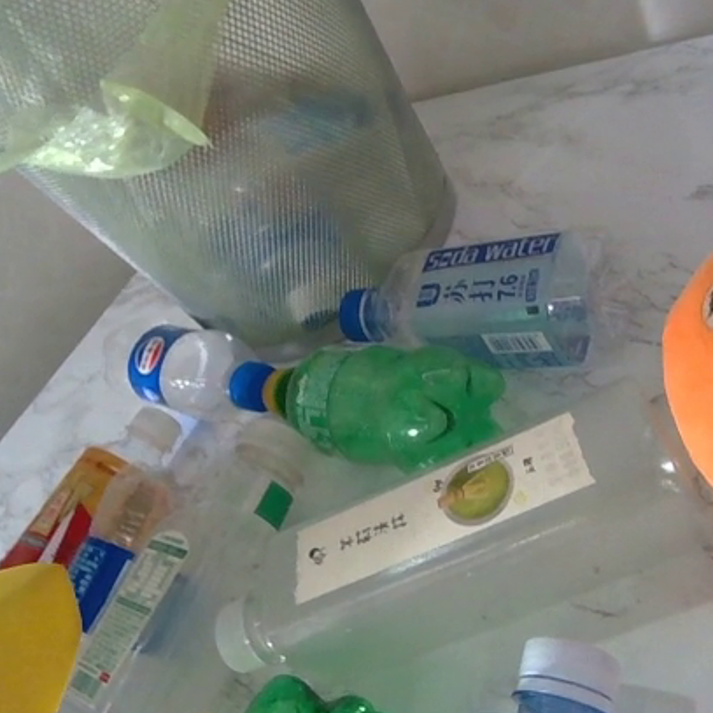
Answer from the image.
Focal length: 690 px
In a horizontally flipped copy of this photo, which side would the green bottle at <379, 403> be on compared with the blue-labelled bottle at <514, 302>, right or left? -> right
Counting items across the picture from one side, which side, left or right, should you count from for the blue-labelled bottle at <514, 302> to be counted before the green bottle at <379, 403>? -> right
Cropping slivers off the image's upper edge, which object is lost sooner, the white label at <535, 468> or the blue-labelled bottle at <514, 302>? -> the blue-labelled bottle
